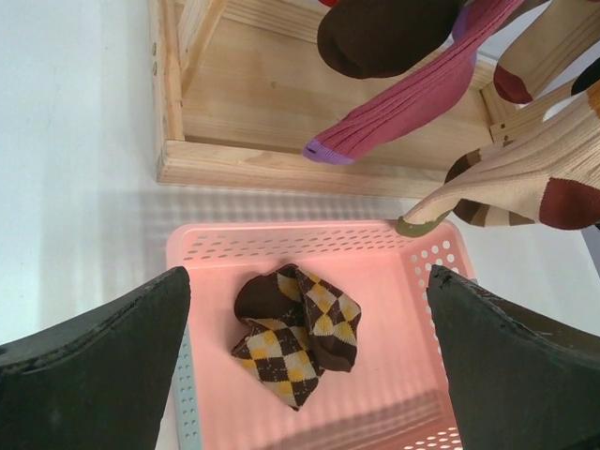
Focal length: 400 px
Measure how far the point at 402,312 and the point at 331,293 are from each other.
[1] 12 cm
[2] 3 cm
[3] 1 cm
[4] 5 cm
1
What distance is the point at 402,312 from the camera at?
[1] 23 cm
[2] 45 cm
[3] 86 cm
2
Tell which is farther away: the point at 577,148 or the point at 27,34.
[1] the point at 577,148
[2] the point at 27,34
2
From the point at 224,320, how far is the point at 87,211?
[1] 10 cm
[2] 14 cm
2
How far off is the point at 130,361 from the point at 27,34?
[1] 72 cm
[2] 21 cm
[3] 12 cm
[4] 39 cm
4
